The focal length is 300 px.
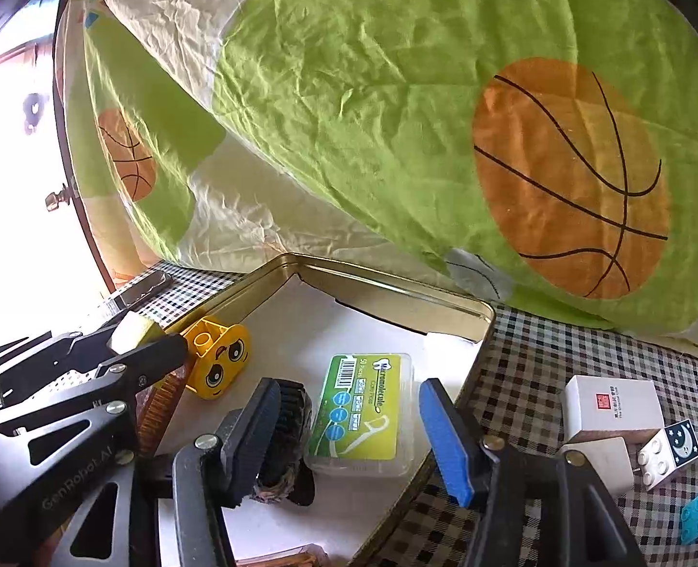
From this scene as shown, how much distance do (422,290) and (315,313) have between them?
97 millimetres

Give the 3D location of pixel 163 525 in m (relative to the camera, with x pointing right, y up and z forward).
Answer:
(-0.107, -0.134, 0.100)

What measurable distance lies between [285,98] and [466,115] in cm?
13.4

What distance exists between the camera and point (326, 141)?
204 mm

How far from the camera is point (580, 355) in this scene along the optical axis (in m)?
0.181

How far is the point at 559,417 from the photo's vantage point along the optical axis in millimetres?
143

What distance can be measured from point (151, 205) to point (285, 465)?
0.380m

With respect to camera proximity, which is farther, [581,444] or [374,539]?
[581,444]

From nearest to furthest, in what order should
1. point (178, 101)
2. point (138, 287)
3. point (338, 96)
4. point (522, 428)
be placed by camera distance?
point (522, 428), point (338, 96), point (178, 101), point (138, 287)

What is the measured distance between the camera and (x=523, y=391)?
0.167 metres

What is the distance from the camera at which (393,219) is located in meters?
0.226

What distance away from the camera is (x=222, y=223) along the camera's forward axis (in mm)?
322

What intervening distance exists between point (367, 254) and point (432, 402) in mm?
207

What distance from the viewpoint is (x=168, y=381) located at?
0.147m

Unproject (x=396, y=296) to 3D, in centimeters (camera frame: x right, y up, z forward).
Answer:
(3.7, -1.0, 22.7)

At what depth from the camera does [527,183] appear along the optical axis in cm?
15.1

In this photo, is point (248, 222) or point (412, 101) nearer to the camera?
point (412, 101)
